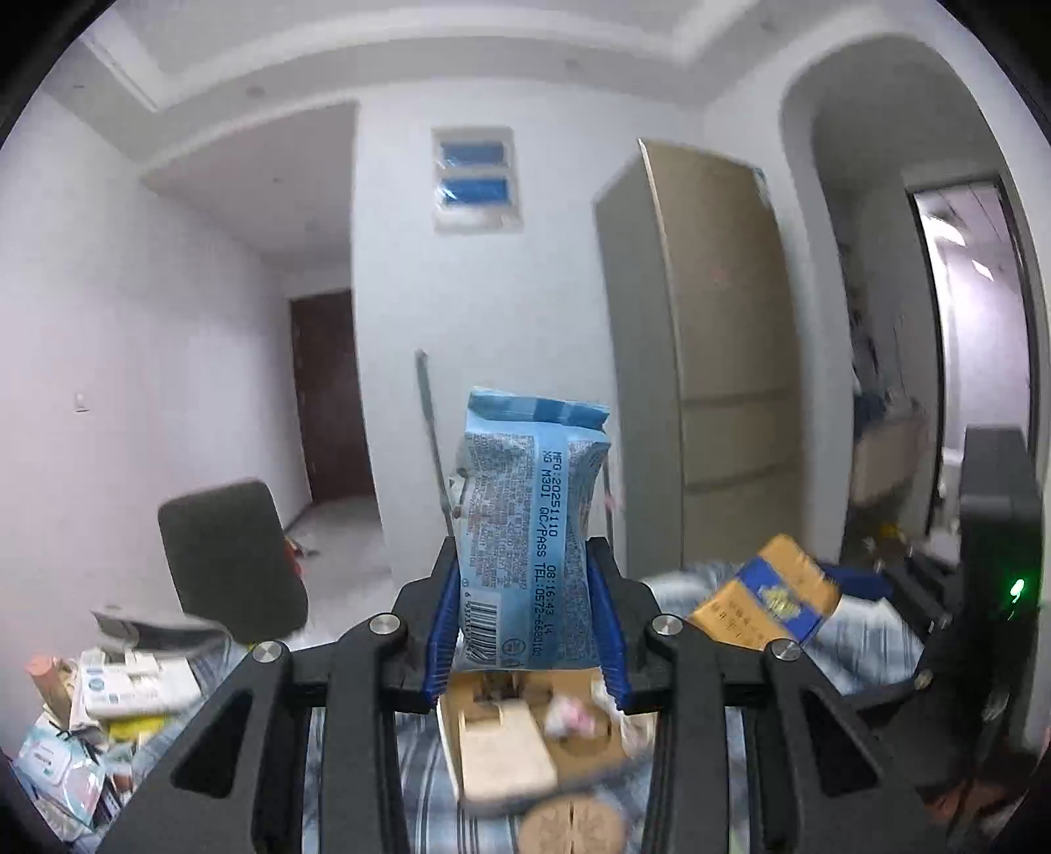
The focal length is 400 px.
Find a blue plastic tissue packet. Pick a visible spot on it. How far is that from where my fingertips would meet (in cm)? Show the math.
Where the fingertips would meet: pixel (524, 548), depth ≈ 13.1 cm
Blue plastic tissue packet: pixel (534, 454), depth ≈ 10.6 cm
Ahead = object depth − fingertip depth = 10.6 − 13.1 = -2.5 cm
Right of the fingertips ≈ 0.3 cm
Down from the fingertips ≈ -3.2 cm
Straight-line distance = √(ahead² + right² + down²) = √((-2.5)² + 0.3² + (-3.2)²) = 4.1 cm
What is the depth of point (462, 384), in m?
1.430
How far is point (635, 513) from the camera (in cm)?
150.9
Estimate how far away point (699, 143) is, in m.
1.491
